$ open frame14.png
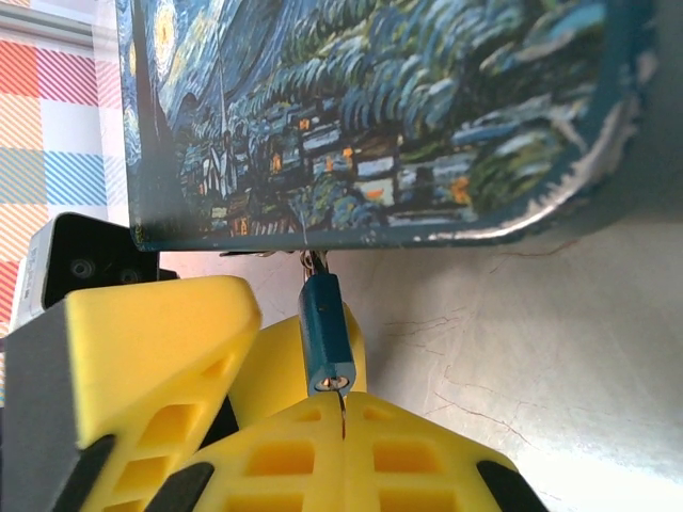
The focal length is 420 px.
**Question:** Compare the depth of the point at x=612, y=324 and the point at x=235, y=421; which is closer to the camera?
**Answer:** the point at x=612, y=324

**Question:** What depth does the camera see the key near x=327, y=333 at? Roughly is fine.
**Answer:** about 10 cm

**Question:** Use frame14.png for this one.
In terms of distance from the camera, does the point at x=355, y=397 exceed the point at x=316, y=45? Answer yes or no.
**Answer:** yes

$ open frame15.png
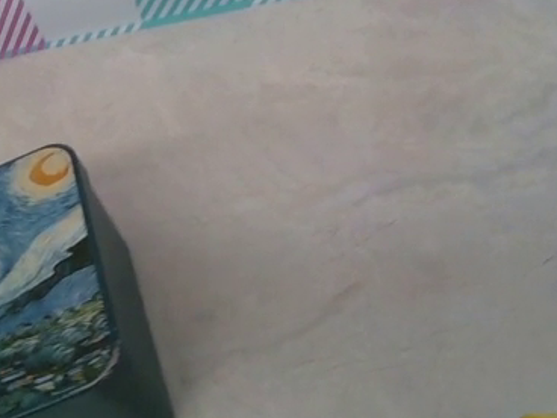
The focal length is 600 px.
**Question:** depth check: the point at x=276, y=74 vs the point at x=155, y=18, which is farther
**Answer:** the point at x=155, y=18

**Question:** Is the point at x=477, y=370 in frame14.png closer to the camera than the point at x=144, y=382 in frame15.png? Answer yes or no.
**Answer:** yes

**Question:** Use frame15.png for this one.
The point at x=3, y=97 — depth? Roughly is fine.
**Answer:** about 43 cm

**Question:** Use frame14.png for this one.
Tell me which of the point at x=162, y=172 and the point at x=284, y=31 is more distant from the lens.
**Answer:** the point at x=162, y=172

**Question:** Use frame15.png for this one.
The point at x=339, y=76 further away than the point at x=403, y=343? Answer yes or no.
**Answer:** yes

